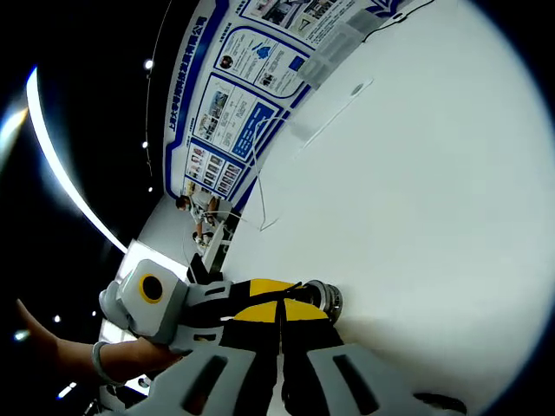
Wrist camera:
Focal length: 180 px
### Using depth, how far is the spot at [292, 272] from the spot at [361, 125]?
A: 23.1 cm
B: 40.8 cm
A: 23.1 cm

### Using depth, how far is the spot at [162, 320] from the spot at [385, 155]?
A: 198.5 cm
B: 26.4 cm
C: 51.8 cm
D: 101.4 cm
B: 26.4 cm

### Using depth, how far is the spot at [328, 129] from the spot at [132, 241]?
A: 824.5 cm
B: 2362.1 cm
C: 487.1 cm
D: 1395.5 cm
C: 487.1 cm

